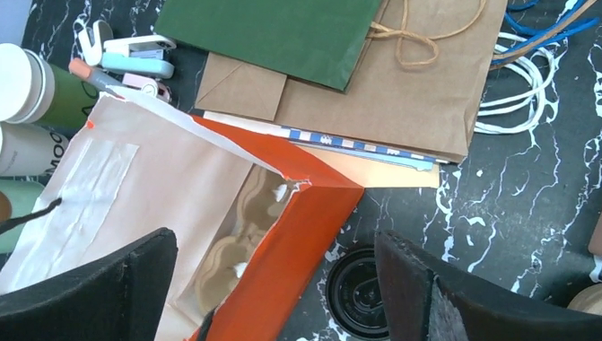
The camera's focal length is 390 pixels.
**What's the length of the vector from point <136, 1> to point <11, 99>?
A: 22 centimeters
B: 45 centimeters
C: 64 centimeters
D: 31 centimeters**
A: 22 centimeters

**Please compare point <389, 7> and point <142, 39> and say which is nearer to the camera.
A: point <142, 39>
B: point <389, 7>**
B: point <389, 7>

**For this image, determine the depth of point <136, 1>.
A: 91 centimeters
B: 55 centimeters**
B: 55 centimeters

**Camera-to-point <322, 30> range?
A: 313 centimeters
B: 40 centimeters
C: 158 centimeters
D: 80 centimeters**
B: 40 centimeters

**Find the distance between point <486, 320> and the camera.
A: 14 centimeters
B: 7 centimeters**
B: 7 centimeters

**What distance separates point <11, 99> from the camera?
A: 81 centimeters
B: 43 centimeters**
B: 43 centimeters

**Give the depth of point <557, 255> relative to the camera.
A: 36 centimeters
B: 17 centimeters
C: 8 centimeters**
A: 36 centimeters

